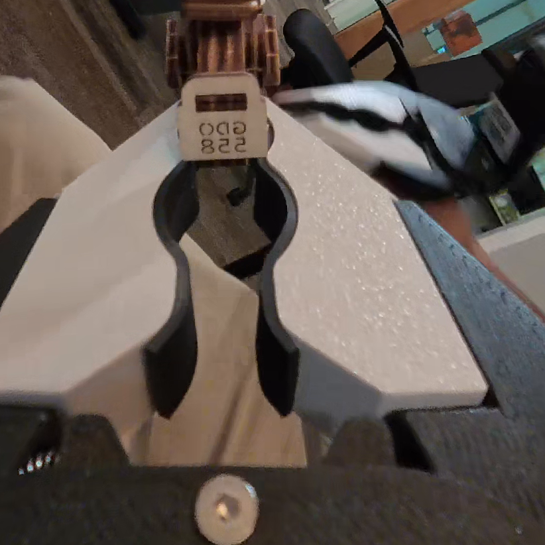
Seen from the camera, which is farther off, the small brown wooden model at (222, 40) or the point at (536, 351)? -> Between the point at (536, 351) and the small brown wooden model at (222, 40), the one that lies farther from the camera is the small brown wooden model at (222, 40).
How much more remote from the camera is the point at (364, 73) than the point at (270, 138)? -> The extra depth of the point at (364, 73) over the point at (270, 138) is 309.6 centimeters.
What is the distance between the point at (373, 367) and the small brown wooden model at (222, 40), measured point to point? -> As the crow flies, the point at (373, 367) to the small brown wooden model at (222, 40) is 6.9 centimeters.
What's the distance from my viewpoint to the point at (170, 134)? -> The point at (170, 134) sits 10.7 centimeters from the camera.
